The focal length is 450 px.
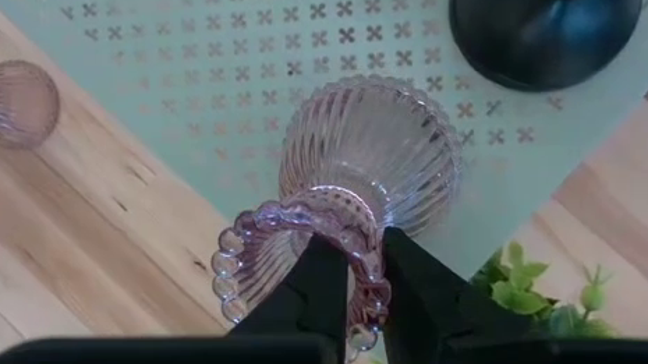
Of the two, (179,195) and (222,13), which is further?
(179,195)

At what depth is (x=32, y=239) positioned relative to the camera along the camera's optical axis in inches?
14.00

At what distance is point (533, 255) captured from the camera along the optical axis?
307 mm

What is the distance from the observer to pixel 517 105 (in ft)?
0.577

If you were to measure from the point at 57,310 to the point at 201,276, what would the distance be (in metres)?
0.123

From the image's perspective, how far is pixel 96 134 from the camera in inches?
13.49

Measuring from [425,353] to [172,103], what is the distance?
16.1 centimetres

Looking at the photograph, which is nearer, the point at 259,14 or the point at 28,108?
the point at 259,14

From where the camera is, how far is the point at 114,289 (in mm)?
349

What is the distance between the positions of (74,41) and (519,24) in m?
0.183

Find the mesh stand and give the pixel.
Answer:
(152, 42)

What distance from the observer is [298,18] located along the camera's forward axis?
185 millimetres

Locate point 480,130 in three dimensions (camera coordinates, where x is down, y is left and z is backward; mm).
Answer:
(-20, -61, -178)

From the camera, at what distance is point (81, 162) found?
13.62 inches

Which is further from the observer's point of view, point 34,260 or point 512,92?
point 34,260

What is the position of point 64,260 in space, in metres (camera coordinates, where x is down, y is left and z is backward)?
(0.061, 0.203, -0.353)

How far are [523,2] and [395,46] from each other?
0.049 m

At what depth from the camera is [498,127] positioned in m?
0.177
